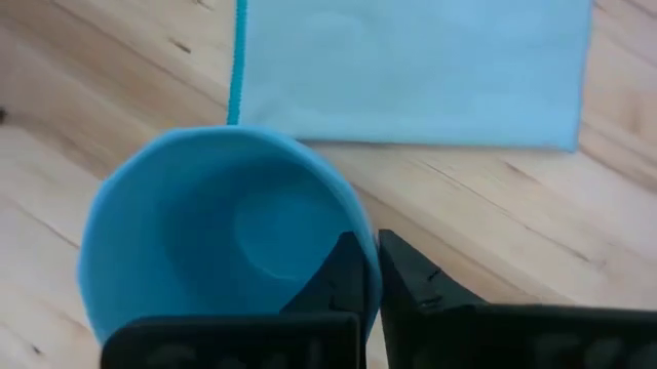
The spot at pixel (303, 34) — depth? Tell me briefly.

That's 6.8 inches.

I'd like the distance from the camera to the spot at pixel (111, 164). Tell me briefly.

It's roughly 7.8 inches from the lens.

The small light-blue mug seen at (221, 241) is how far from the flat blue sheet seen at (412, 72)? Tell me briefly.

Estimated: 4.9 inches.

